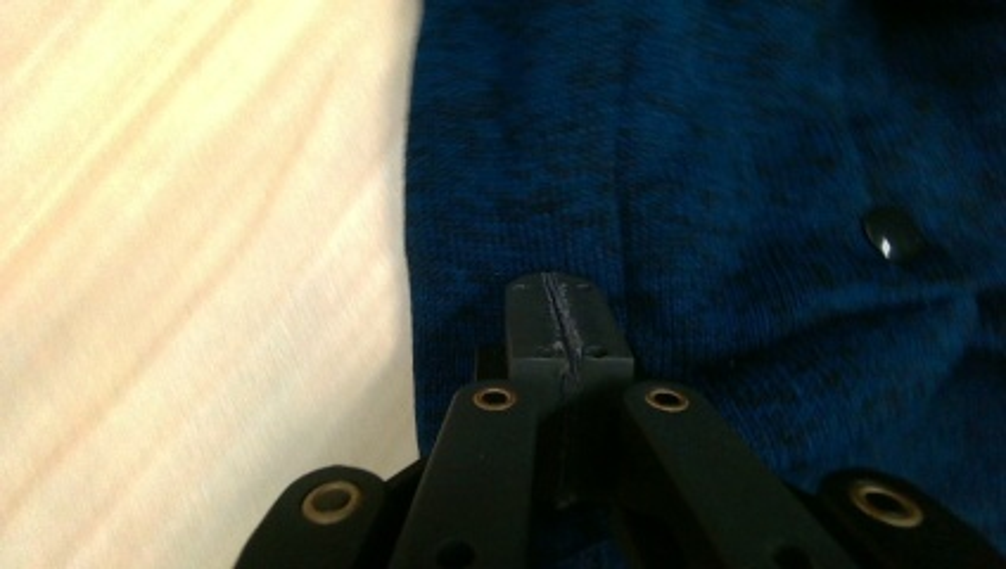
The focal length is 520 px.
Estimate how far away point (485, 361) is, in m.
0.086
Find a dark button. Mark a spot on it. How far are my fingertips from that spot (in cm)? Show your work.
Where the fingertips would meet: at (547, 318), depth ≈ 11.4 cm
Dark button: at (890, 235), depth ≈ 10.6 cm
Forward = object depth - fingertip depth = 10.6 - 11.4 = -0.8 cm
Right of the fingertips ≈ 7.1 cm
Down from the fingertips ≈ -1.8 cm
Total distance = √(forward² + right² + down²) = √((-0.8)² + 7.1² + (-1.8)²) = 7.4 cm
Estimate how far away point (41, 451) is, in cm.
10.9
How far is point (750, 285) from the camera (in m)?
0.100
